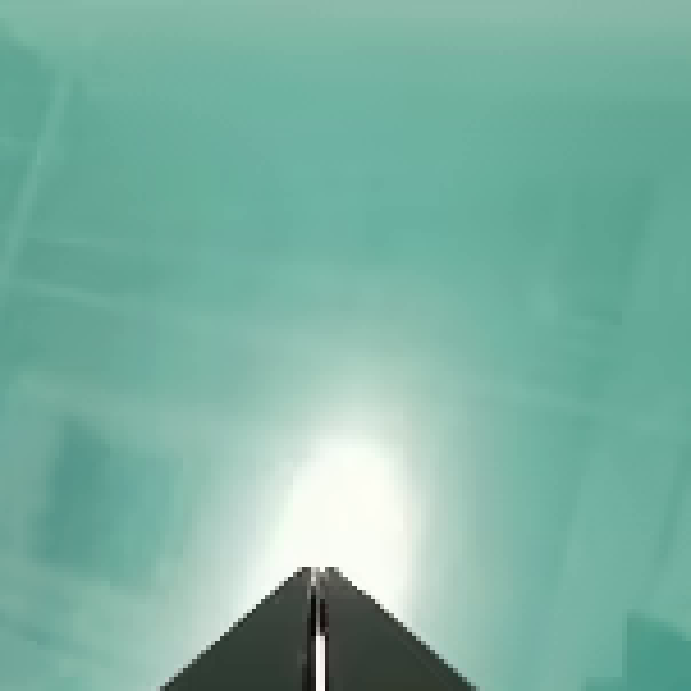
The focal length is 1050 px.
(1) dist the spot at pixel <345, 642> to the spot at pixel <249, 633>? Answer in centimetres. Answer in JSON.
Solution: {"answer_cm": 1.3}
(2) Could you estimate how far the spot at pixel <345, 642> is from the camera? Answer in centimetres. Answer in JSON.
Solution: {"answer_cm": 13.3}
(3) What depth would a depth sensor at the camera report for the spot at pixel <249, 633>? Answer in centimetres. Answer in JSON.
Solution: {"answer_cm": 13.5}
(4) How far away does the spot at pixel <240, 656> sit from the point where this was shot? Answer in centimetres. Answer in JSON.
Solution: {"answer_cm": 12.7}
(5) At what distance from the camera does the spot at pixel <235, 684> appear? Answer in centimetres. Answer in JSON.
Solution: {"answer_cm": 11.9}
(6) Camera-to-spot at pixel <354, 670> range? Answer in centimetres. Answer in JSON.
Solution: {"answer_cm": 12.5}
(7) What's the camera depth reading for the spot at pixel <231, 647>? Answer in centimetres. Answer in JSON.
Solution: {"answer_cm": 13.0}
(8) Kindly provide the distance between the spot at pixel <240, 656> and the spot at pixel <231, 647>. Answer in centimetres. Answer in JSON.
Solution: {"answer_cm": 0.3}
